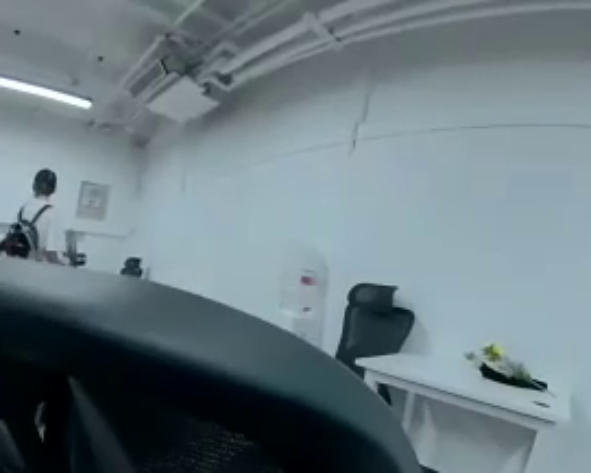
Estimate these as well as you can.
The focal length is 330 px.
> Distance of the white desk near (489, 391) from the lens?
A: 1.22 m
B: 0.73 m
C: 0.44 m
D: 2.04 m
A: 1.22 m
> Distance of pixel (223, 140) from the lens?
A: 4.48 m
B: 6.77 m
A: 4.48 m
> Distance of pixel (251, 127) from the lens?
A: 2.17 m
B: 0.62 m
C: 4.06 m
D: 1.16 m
C: 4.06 m
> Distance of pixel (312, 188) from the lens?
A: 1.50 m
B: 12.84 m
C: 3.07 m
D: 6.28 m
C: 3.07 m
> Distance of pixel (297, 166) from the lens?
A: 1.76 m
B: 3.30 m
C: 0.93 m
B: 3.30 m
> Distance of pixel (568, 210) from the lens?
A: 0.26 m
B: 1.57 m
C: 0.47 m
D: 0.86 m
B: 1.57 m
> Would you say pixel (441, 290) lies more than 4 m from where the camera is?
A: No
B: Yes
A: No
